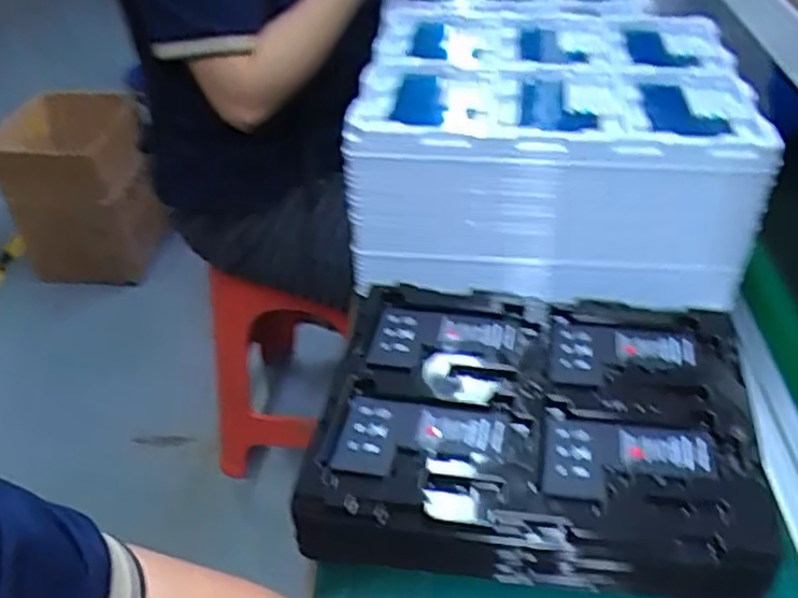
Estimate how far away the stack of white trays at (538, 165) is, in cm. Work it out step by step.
Opposite edges: (345, 151), (781, 167)
True size ≈ 40.5 cm
Size in pixels = √((781 − 345)² + (167 − 151)²) = 436 px
Focal length ≈ 740 px
Depth = focal length × true size / size in pixels = 740 × 40.5 / 436 = 68.7 cm
